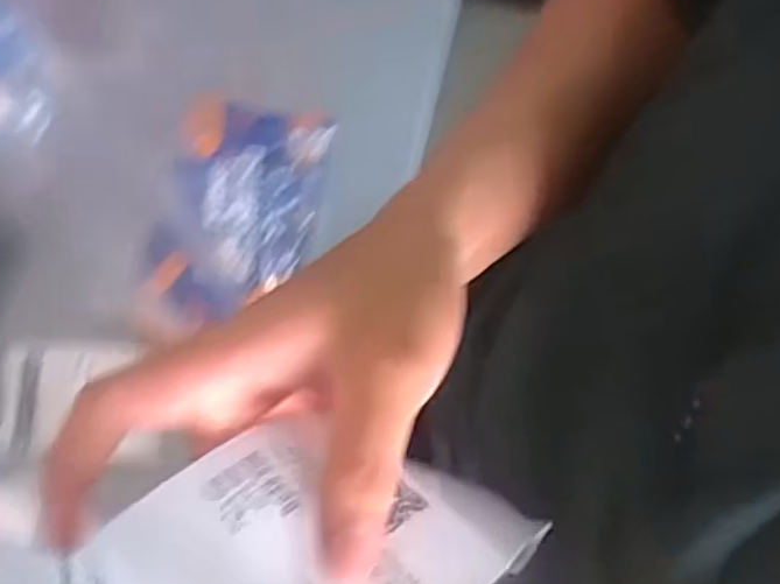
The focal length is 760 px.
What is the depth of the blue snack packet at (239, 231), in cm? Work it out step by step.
Endpoints: (233, 102), (187, 335)
True size ≈ 17.0 cm
Size in the image = sqrt((233 - 187)^2 + (335 - 102)^2) = 237 px
Distance from the camera = focal length * true size / size in the image = 760 * 17.0 / 237 = 54.5 cm
